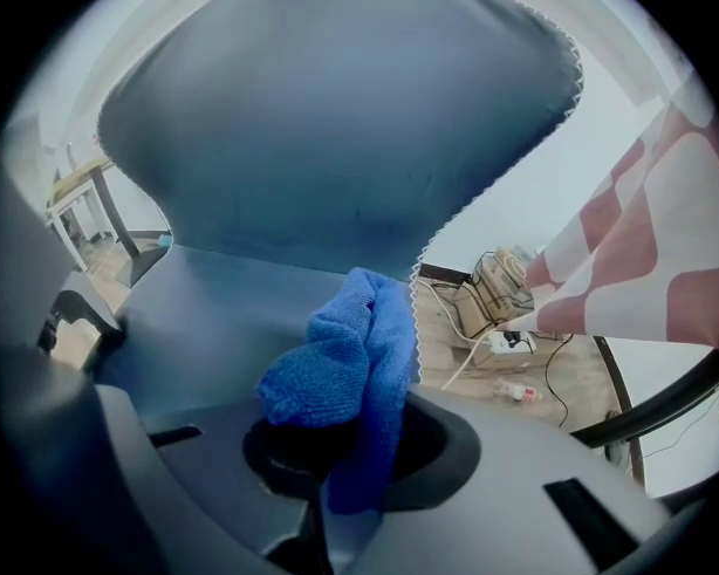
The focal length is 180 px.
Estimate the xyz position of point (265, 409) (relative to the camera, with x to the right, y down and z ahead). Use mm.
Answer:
(-41, 52, 62)

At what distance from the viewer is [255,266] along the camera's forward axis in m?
0.193

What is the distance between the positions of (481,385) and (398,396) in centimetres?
70.5

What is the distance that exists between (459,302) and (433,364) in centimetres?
33.7

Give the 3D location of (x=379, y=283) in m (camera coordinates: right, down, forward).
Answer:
(0.014, -0.002, 0.120)

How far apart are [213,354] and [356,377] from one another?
0.127 metres

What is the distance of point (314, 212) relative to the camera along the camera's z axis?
6.04 inches

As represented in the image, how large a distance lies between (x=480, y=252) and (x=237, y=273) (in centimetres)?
94.5

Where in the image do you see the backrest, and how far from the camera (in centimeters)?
(337, 131), 10.5 centimeters

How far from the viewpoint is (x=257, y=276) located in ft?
0.596

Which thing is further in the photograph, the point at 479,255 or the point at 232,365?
the point at 479,255

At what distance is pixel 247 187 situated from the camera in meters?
0.144

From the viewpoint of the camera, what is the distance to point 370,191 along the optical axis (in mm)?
133

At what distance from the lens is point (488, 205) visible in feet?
1.962

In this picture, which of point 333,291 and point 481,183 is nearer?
point 481,183

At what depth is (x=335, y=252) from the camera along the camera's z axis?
0.585ft

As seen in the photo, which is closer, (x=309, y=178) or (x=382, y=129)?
(x=382, y=129)

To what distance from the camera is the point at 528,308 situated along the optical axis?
511 millimetres
